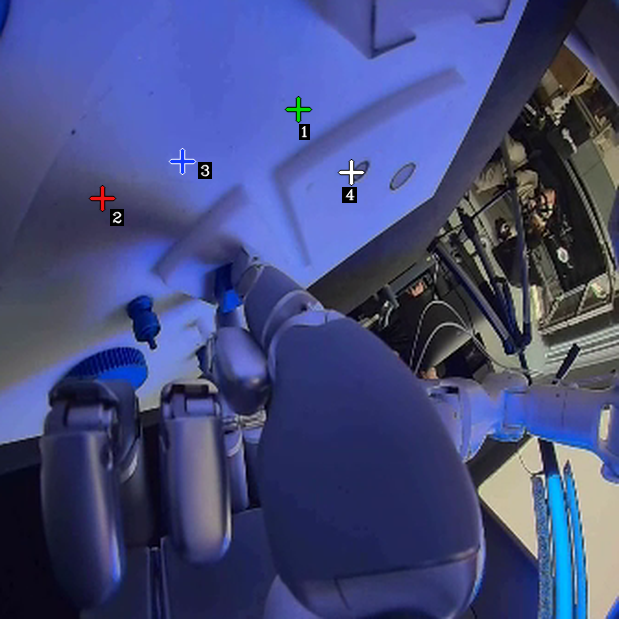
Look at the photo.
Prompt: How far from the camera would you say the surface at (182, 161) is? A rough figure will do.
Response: 3 inches.

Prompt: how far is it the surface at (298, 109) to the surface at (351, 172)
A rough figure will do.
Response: 2 inches.

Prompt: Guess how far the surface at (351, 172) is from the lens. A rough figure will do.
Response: 5 inches.

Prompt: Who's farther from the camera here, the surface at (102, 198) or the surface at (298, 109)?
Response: The surface at (298, 109).

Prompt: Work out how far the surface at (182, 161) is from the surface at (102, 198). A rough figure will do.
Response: 1 inch.

